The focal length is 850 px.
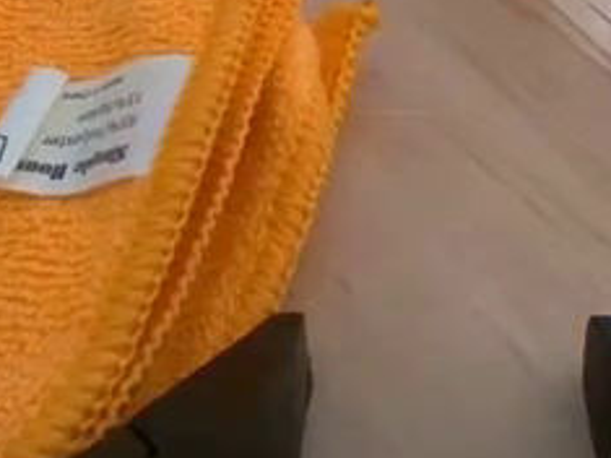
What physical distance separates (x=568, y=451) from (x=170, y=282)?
55 mm

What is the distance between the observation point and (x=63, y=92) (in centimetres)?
13.4

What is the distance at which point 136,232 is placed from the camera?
11.4 cm

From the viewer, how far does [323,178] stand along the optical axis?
0.125m

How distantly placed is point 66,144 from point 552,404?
79 mm

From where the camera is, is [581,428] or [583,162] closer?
[581,428]

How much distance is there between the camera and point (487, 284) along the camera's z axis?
11.6 centimetres

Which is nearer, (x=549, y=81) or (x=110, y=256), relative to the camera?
(x=110, y=256)

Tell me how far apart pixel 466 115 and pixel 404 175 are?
0.017 meters

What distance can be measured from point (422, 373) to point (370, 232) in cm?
2.3

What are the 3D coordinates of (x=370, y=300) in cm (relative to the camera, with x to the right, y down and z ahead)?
(0.9, 1.0, 11.4)

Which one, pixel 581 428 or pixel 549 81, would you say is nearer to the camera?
pixel 581 428

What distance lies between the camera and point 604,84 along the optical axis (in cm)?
13.7

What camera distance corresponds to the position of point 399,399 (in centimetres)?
10.6

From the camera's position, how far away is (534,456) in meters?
0.102

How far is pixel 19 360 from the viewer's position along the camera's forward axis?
0.110m

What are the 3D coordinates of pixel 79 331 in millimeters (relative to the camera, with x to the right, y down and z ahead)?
(-28, 13, 110)

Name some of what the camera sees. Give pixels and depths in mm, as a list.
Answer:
- white label (84,123): 129 mm
